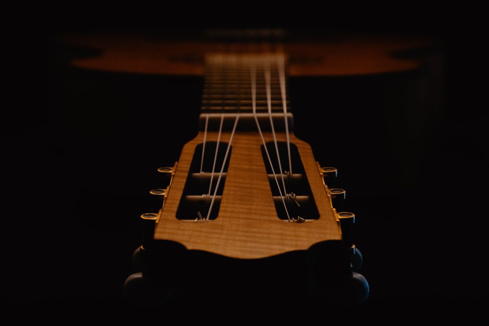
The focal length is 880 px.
The 3D distance between the tuning peg located at (145,291) and the acoustic guitar located at (247,172) comes to 0.08 m.
The real-world width of the guitar headstock is close to 0.08 m.
From the lens, the guitar headstock is about 0.39 m away.
Of the tuning peg located at (145,291) and the acoustic guitar, the one nearer the lens is the tuning peg.
